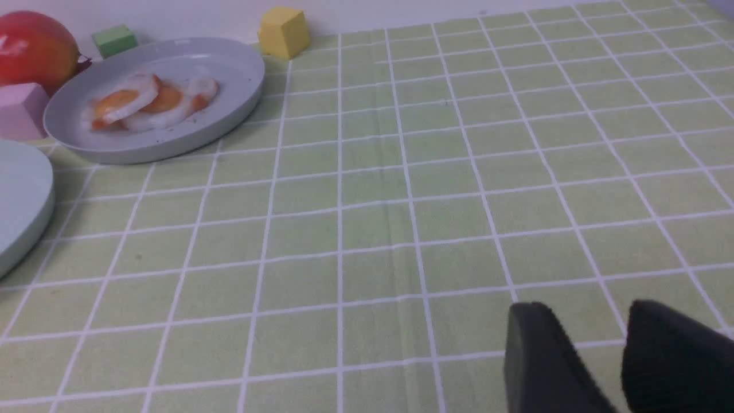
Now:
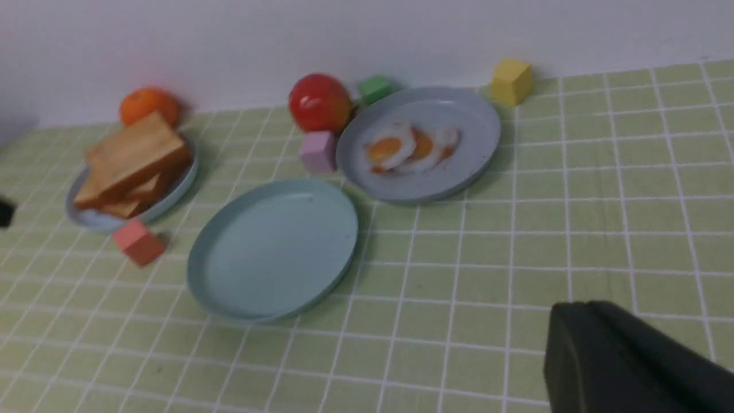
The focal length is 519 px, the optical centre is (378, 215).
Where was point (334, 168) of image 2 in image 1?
[42, 132]
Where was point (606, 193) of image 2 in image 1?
[384, 130]
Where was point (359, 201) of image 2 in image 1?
[69, 167]
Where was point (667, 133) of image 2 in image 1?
[446, 74]
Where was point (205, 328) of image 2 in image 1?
out of view
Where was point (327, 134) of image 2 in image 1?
[32, 87]
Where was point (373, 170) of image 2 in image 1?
[93, 125]
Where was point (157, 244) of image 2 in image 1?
out of view
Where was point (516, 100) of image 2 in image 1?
[289, 52]
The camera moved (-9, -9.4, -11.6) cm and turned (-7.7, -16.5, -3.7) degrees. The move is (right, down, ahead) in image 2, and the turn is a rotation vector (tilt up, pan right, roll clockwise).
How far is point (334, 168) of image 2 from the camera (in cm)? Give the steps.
Match in image 1: (42, 132)
Lens distortion: small
With the camera's turn undone = (42, 132) rotated by (7.7, 16.5, 3.7) degrees = (226, 58)
Parallax in y = 58 - 168 = -110 px
Pixels from centre = 58 - 215 = -157 px
Depth = (focal length × move down - pixels from centre × move ahead) / parallax = (519 × (-9.4) - (-157) × (-11.6)) / (-110) = (-4878.6 - 1821.2) / (-110) = -6699.8 / (-110) = 60.9 cm
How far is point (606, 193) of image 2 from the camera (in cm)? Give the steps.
Match in image 1: (384, 130)
Lens distortion: small
With the camera's turn undone = (384, 130) rotated by (7.7, 16.5, 3.7) degrees = (550, 55)
Parallax in y = 55 - 193 = -138 px
Pixels from centre = 55 - 215 = -160 px
Depth = (focal length × move down - pixels from centre × move ahead) / parallax = (519 × (-9.4) - (-160) × (-11.6)) / (-138) = (-4878.6 - 1856) / (-138) = -6734.6 / (-138) = 48.8 cm
